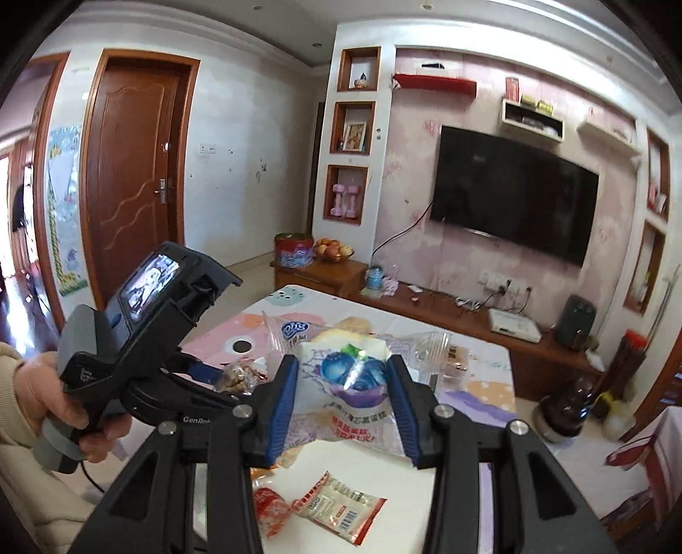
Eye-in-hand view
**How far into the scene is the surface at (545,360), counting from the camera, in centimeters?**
108.6 centimeters

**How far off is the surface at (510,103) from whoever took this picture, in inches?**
36.4 inches

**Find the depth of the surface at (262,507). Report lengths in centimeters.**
19.9 centimeters

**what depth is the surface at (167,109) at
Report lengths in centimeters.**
135.5 centimeters

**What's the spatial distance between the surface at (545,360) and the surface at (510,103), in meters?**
1.444 meters

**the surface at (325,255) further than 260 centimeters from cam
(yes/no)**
No

